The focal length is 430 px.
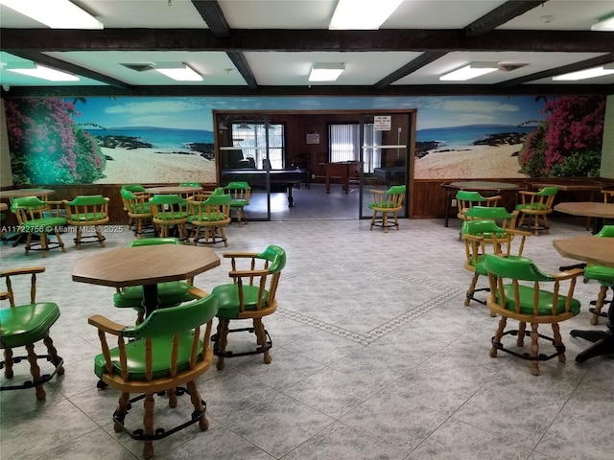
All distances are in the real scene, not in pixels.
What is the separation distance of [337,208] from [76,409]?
8351 mm

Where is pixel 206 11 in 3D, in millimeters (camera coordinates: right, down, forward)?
(-828, -1810, 3555)

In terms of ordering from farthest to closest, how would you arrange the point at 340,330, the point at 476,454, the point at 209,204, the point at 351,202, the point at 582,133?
the point at 351,202 > the point at 582,133 > the point at 209,204 > the point at 340,330 > the point at 476,454

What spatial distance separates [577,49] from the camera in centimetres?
461

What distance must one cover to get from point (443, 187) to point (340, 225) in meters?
2.14

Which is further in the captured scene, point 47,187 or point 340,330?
point 47,187

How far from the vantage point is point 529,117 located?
9.01 meters

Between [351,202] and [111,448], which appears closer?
[111,448]

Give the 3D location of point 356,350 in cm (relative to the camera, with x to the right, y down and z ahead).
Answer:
(37, 90, 323)

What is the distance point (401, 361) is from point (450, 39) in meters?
3.36

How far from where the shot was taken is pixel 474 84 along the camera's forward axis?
333 inches

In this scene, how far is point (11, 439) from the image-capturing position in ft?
7.43

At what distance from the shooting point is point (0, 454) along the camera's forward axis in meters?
2.16

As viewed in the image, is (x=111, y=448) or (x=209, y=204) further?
(x=209, y=204)

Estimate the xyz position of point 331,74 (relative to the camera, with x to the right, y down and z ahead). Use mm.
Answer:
(369, -2352, 6496)

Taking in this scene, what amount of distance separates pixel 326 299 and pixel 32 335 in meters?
2.54

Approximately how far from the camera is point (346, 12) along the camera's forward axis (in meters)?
3.71

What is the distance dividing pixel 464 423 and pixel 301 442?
2.96ft

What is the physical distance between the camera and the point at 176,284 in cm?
324

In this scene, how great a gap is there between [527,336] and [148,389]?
2.80m

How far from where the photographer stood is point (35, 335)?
256cm

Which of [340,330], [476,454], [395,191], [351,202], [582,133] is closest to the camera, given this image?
[476,454]

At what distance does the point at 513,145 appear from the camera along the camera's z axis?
9078mm
